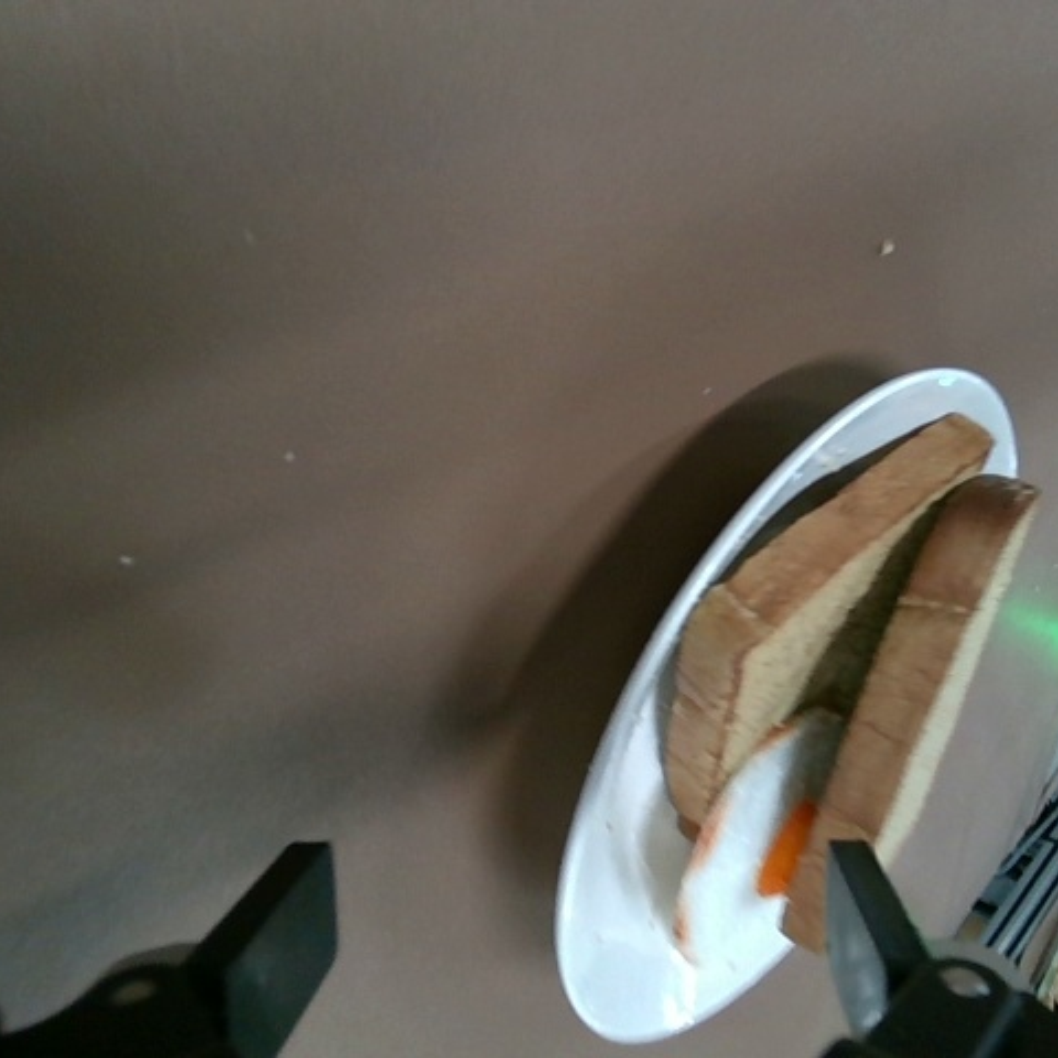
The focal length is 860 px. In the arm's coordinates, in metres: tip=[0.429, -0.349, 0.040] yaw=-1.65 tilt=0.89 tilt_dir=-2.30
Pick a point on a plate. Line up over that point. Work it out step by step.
Plate: pixel (631, 981)
Where the gripper would land: (462, 753)
Offset right in the image ~ 0.024 m
Offset up in the image ~ -0.089 m
Image right, in the arm's axes = (cos(yaw), sin(yaw)) = (cos(-1.65), sin(-1.65)) = (-0.079, -0.997)
Image up, in the arm's axes = (-sin(yaw), cos(yaw)) = (0.997, -0.079)
Move = offset right * image right + offset up * image up = 0.024 * (-0.079, -0.997) + (-0.089) * (0.997, -0.079) = (-0.091, -0.017) m
New position = tip + move = (0.429, -0.349) + (-0.091, -0.017) = (0.338, -0.366) m
Length of the move = sqrt((-0.091)**2 + (-0.017)**2) = 0.093 m
Already lined up (within 0.02 m)? 0.093 >= 0.02, so no
